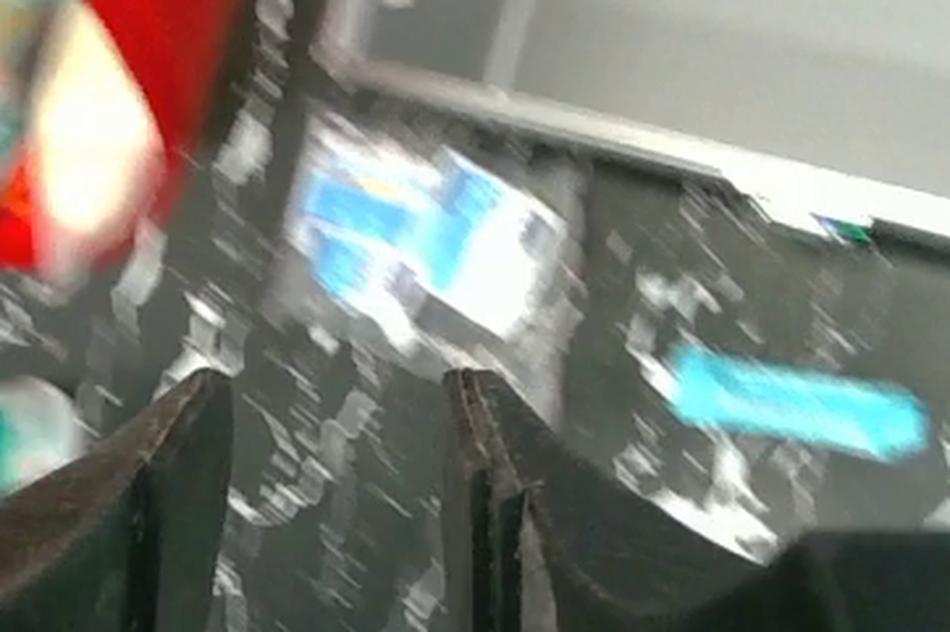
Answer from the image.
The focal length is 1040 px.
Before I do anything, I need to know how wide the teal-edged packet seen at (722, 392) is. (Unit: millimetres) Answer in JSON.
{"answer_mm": 23}
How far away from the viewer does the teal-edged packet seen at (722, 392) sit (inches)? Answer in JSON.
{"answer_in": 13.5}
